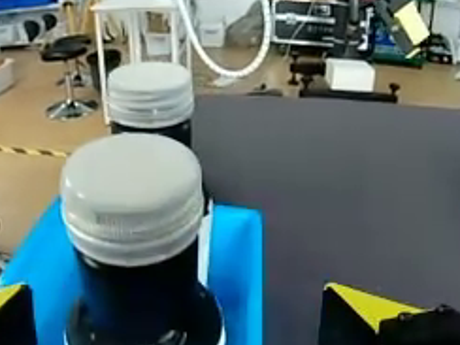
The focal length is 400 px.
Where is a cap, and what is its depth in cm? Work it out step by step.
Pixel: (151, 97)
Edge pixels: (108, 96), (193, 96)
Span in the image = 193 - 108 = 85 px
Actual span ~ 3.8 cm
Depth = focal length * actual span / span in the image = 400 * 3.8 / 85 = 17.9 cm
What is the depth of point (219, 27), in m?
4.163
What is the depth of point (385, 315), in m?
0.081
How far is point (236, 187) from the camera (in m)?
0.463
